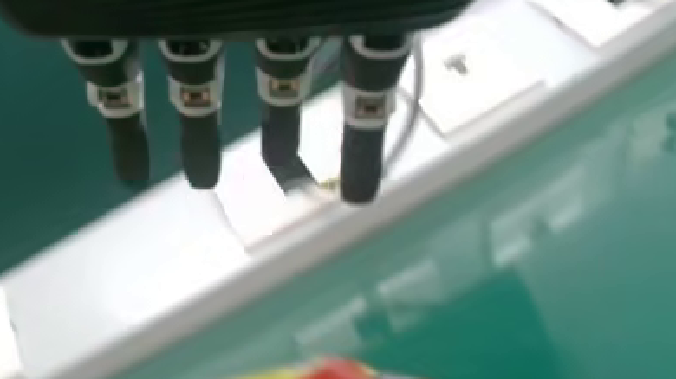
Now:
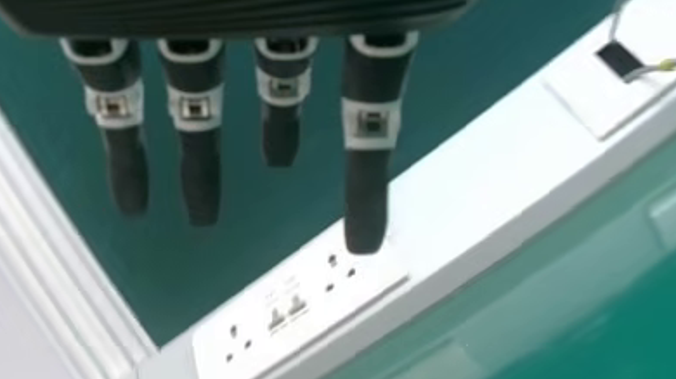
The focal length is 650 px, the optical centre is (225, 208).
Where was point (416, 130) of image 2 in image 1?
[67, 211]
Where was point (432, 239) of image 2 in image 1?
[57, 339]
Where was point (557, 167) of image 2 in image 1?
[196, 282]
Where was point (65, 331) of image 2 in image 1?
out of view
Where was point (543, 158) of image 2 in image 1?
[185, 269]
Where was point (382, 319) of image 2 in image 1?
out of view
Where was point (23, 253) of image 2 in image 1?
out of view
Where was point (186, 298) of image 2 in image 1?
out of view
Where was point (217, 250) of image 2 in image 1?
out of view
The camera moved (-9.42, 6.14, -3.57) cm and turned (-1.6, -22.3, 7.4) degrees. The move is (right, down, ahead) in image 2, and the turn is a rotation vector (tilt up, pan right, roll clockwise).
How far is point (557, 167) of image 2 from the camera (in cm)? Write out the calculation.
Match in image 1: (196, 282)
Lens distortion: too large to triangulate
Depth by eye ≈ 46.2 cm
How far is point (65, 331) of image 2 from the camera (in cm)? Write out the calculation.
Match in image 1: out of view, so can't triangulate
Depth by eye ≈ 75.3 cm
